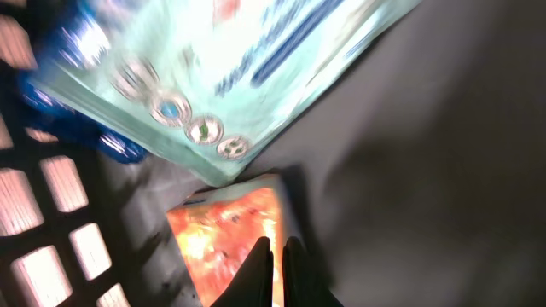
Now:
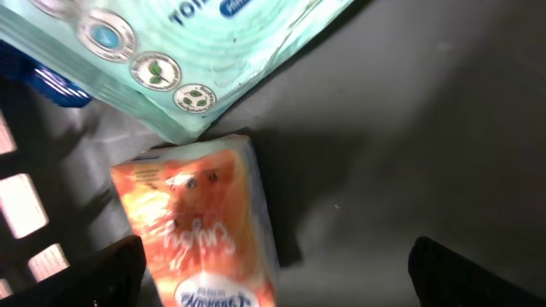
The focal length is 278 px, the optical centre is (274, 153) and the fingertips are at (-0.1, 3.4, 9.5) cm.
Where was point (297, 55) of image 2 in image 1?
[312, 105]
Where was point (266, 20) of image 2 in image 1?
[287, 83]
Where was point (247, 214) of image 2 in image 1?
[284, 240]
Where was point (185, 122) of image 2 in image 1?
[224, 168]
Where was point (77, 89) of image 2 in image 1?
[134, 149]
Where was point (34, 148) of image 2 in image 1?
[100, 200]
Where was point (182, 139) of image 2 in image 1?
[222, 182]
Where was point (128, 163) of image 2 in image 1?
[181, 207]
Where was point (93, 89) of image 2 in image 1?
[154, 149]
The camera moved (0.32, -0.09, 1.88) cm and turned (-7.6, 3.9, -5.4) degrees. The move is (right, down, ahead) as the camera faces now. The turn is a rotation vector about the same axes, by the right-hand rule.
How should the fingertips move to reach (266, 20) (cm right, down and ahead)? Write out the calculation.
Same point in image 1: (287, 83)
Lens distortion: small
With the camera's turn undone = (287, 83) rotated by (7.6, -3.9, 5.4) degrees = (277, 43)
Shift in y = 43 - 20 = 23 px
Pixels from centre = 43 - 153 = -110 px
Depth = (focal length × move down - pixels from centre × move ahead) / shift = (278 × (-0.09) - (-110) × 1.88) / 23 = (-25.02 - (-206.8)) / 23 = 181.78 / 23 = 7.9 cm
Right of the camera = (x - centre x) × depth / focal length = (266 - 274) × 7.9 / 278 = -0.2 cm
Down from the camera = (y - centre y) × depth / focal length = (20 - 153) × 7.9 / 278 = -3.8 cm
Offset = (right, down, depth) - fingertips = (-0.2, -3.8, 7.9) - (-0.1, 3.4, 9.5) = (-0.1, -7.2, -1.6) cm
Is that point where the fingertips would close? no
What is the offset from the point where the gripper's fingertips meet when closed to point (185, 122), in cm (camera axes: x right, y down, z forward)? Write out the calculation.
Same point in image 1: (224, 168)
Lens distortion: small
With the camera's turn undone = (224, 168) rotated by (7.6, -3.9, 5.4) degrees = (205, 125)
Shift in x = 205 - 185 = 20 px
Pixels from centre = 205 - 274 = -69 px
Depth = (focal length × move right - pixels from centre × move ahead) / shift = (278 × 0.32 - (-69) × 1.88) / 20 = (88.96 - (-129.72)) / 20 = 218.68 / 20 = 10.9 cm
Right of the camera = (x - centre x) × depth / focal length = (185 - 274) × 10.9 / 278 = -3.5 cm
Down from the camera = (y - centre y) × depth / focal length = (122 - 153) × 10.9 / 278 = -1.2 cm
Offset = (right, down, depth) - fingertips = (-3.5, -1.2, 10.9) - (-0.1, 3.4, 9.5) = (-3.4, -4.6, 1.4) cm
Is that point where the fingertips would close? no
